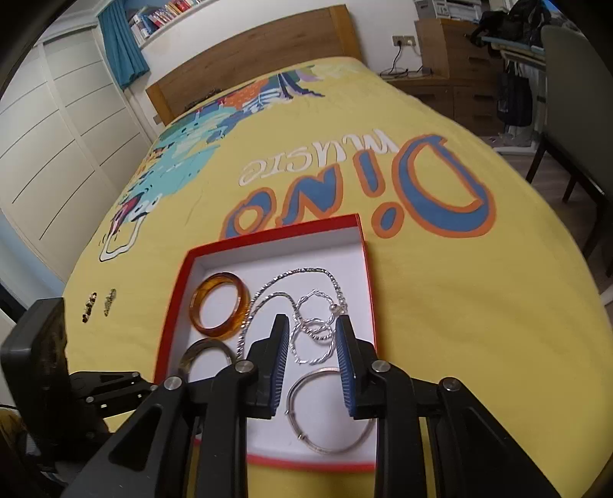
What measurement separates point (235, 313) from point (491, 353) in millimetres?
231

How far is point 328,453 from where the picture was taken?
0.431 ft

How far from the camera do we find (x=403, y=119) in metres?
0.406

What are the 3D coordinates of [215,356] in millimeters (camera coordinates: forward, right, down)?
(207, -95, 94)

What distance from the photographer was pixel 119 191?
121.8 centimetres

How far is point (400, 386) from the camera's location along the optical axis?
0.212 ft

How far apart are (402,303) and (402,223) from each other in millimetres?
88

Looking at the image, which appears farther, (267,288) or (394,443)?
(267,288)

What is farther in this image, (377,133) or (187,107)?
(187,107)

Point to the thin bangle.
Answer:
[329, 411]

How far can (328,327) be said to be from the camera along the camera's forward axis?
195 millimetres

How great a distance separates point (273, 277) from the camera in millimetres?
242

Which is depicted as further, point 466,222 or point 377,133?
point 377,133

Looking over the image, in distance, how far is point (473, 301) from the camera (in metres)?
0.162

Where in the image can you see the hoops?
[312, 333]

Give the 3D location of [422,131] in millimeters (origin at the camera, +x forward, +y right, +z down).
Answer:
(351, 202, -238)

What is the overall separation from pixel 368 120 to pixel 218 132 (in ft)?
2.012

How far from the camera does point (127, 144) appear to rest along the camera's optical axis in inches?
49.69

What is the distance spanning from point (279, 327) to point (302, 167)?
1.015ft
